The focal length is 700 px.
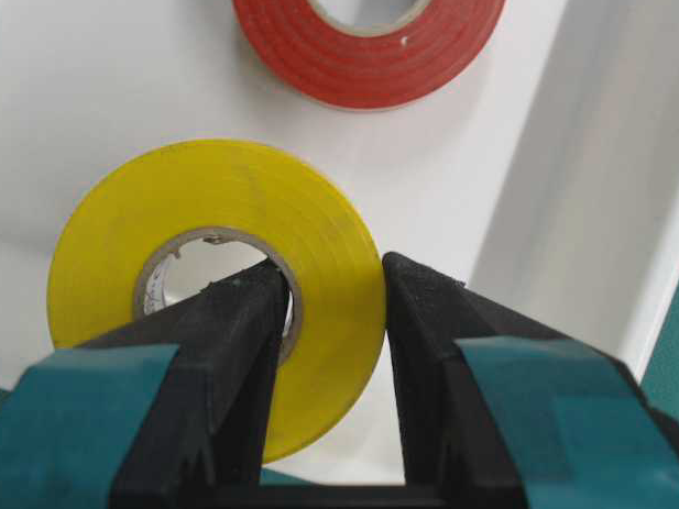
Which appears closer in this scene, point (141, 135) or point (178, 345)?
point (178, 345)

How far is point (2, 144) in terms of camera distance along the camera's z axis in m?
0.20

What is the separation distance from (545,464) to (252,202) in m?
0.08

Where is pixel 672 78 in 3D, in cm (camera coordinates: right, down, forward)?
(8.7, -4.6, 18.4)

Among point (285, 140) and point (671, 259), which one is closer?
point (671, 259)

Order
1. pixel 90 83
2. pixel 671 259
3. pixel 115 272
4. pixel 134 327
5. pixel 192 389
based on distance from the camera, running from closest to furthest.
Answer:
1. pixel 192 389
2. pixel 134 327
3. pixel 115 272
4. pixel 671 259
5. pixel 90 83

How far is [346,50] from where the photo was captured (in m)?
0.18

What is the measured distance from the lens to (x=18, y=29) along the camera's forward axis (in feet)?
0.65

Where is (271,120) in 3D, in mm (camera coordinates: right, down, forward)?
(-20, -40, 206)

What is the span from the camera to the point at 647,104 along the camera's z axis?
189 millimetres

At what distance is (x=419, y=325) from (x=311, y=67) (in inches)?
4.01

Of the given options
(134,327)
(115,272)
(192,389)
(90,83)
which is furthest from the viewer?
(90,83)

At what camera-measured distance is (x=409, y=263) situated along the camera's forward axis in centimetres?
14.0

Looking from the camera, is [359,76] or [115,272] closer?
[115,272]

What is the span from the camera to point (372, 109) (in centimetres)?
20.6

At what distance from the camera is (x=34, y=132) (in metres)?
0.20

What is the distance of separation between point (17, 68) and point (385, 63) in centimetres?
10.7

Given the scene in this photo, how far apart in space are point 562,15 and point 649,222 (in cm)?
6.8

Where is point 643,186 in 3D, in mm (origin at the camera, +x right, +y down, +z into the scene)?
(79, -18, 184)

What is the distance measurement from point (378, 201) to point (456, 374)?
0.417 ft

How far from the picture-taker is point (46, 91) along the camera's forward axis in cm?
20.2

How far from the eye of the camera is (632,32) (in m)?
0.20
